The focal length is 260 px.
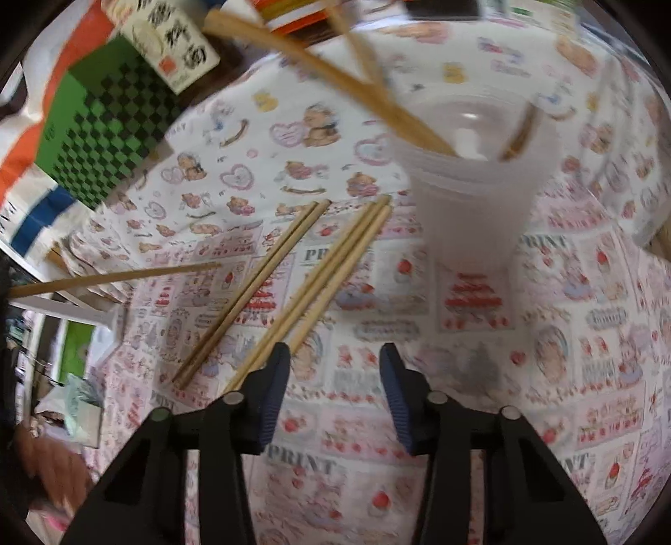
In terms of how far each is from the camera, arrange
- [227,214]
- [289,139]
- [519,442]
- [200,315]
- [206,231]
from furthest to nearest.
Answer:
[206,231], [227,214], [200,315], [289,139], [519,442]

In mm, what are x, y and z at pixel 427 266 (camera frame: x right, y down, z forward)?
(68, -12, 179)

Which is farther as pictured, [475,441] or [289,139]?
[289,139]

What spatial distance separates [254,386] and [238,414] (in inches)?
0.56

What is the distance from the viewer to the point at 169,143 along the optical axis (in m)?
0.171

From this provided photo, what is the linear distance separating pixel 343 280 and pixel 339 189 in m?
0.091

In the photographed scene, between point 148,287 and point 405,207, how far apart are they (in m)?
0.373

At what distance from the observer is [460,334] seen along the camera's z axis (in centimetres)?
14.8

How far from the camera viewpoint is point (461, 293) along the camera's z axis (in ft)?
0.525

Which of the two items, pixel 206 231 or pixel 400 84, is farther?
pixel 206 231

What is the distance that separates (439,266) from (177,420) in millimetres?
179

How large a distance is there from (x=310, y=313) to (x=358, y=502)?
5.57 inches

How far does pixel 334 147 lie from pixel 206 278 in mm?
197

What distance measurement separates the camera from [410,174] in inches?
4.37

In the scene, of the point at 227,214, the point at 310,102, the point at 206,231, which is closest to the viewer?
the point at 310,102

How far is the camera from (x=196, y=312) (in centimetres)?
24.7

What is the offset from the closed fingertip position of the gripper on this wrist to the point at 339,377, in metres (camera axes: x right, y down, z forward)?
(0.003, 0.027, 0.035)

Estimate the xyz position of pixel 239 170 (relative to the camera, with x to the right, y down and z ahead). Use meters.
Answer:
(-0.087, -0.103, 0.209)

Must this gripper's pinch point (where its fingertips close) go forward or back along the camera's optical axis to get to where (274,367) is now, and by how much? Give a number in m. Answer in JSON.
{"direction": "back", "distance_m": 0.034}

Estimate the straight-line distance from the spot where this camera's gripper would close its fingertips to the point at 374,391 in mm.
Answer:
47

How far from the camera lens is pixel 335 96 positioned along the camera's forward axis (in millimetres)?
143

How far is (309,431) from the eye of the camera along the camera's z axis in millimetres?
153

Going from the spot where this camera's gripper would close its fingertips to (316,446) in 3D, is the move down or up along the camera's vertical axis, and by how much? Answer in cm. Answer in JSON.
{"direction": "down", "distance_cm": 7.2}

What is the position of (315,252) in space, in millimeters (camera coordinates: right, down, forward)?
(-16, -27, 223)

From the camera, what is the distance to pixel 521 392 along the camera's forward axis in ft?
0.377

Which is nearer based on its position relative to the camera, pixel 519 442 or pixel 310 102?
pixel 519 442

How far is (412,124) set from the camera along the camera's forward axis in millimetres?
107
